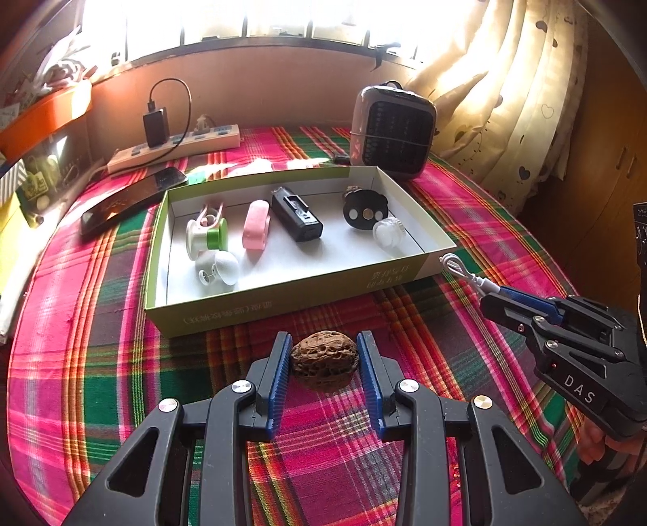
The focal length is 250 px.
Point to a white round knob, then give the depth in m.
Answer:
(220, 269), 0.163 m

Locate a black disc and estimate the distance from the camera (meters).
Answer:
(365, 211), 0.230 meters

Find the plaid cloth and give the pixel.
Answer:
(101, 364)

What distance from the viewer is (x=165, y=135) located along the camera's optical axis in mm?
316

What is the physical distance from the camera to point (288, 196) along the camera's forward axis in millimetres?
229

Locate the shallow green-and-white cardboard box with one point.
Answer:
[259, 312]

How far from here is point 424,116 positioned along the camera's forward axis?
264 mm

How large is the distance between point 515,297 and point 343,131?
0.501 meters

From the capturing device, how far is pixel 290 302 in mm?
163

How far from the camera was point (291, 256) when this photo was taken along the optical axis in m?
0.209

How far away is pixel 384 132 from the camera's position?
282mm

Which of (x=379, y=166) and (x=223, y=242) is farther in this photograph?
(x=379, y=166)

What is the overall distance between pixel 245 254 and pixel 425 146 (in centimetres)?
28.0

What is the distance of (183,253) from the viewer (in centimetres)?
19.6

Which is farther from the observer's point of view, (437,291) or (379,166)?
(379,166)

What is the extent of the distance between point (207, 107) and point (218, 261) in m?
0.467

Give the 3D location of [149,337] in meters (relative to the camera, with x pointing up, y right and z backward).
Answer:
(-0.045, -0.126, -0.144)

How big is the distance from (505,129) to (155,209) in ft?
2.789

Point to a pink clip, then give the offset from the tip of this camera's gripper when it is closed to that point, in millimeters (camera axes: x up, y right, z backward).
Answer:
(256, 225), offset (76, -55, -66)

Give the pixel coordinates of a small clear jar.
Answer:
[389, 233]

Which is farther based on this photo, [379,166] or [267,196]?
[379,166]

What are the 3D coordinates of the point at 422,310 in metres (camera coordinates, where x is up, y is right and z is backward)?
(-0.029, 0.081, -0.190)

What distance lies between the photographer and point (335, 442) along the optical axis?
120 mm
